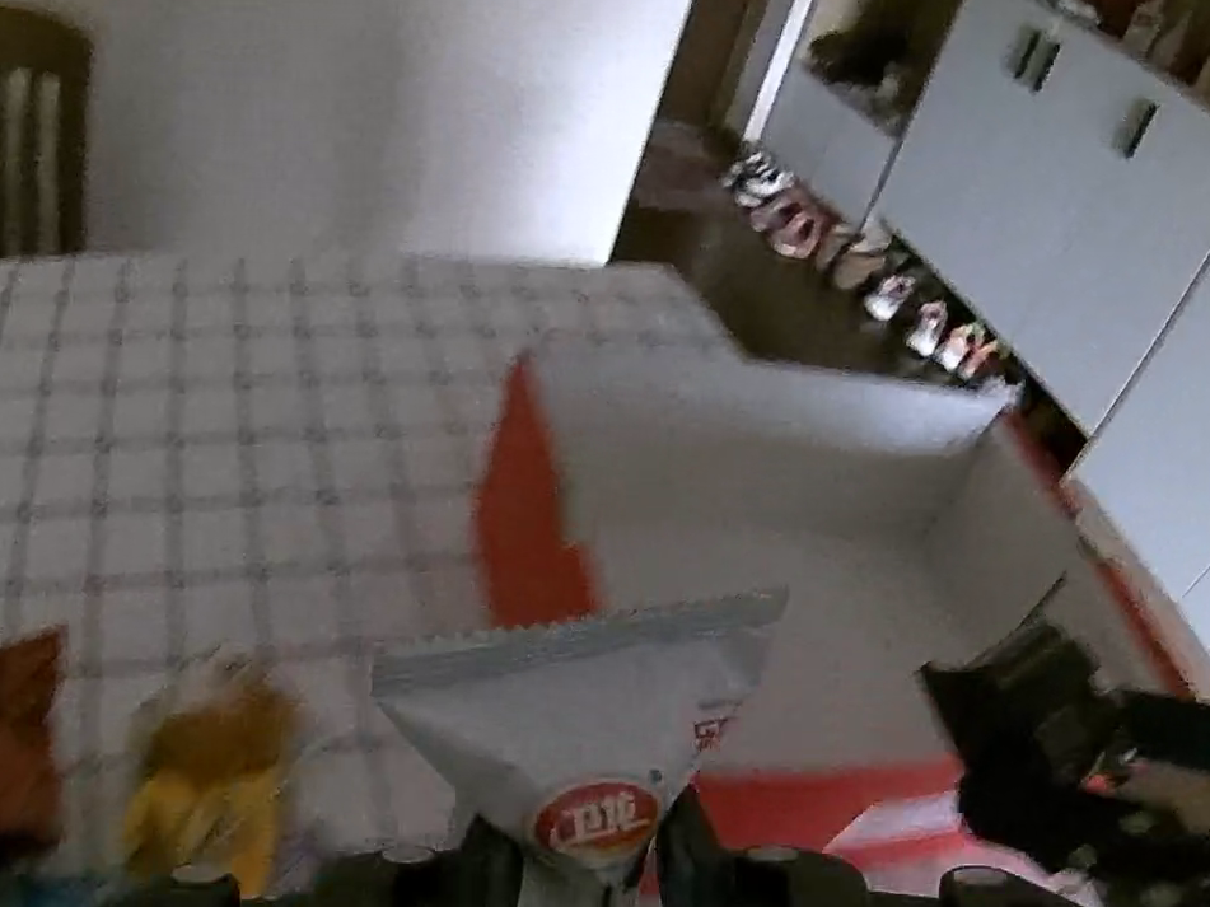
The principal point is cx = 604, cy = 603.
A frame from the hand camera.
Prompt: Relative to the camera, what is the 3D location of the red logo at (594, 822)? Give three values in inches along the axes x right, y down, z forward.
Response: (0.0, 1.2, 4.6)

Prompt: Give the 3D coordinates of the white snack packet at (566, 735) relative to the camera origin, in inches, with the axis convention x right, y down, z forward.
Response: (-0.1, 0.8, 4.8)

